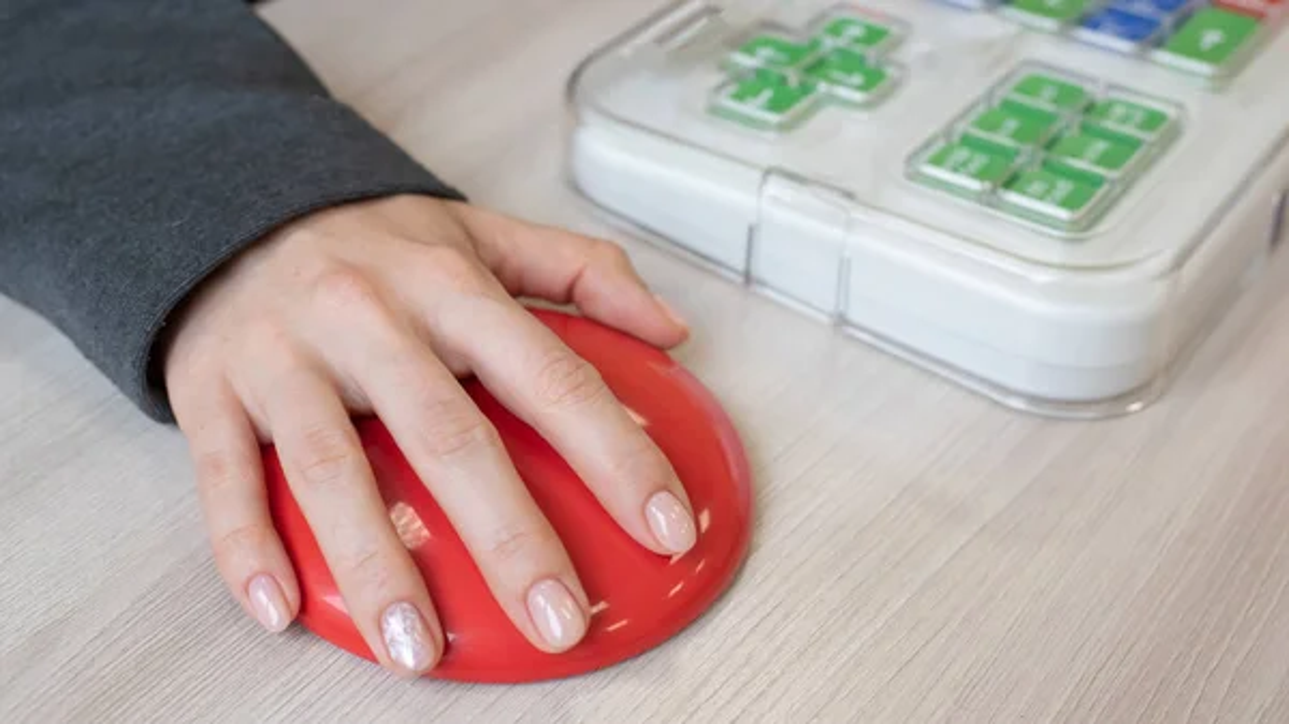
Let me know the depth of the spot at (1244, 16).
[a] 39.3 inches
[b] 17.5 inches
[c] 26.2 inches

c

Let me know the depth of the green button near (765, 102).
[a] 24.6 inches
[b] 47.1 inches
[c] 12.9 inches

a

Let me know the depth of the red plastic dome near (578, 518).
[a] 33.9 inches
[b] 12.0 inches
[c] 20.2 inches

c

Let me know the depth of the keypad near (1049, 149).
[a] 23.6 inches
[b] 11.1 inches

a

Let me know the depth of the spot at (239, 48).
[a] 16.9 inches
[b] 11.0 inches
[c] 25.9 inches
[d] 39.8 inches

c

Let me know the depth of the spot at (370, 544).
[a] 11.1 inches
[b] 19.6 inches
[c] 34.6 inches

b

